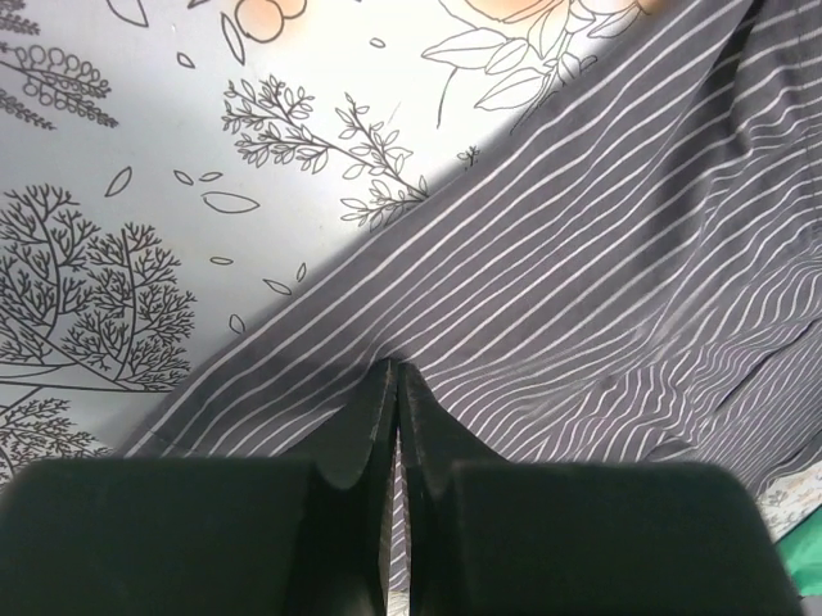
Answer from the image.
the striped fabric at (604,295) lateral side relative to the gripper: Right.
